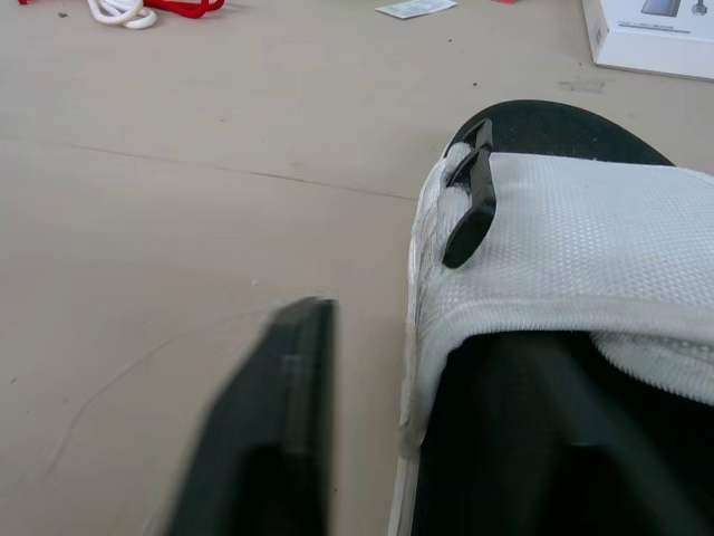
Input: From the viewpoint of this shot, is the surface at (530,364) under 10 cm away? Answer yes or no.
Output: Yes
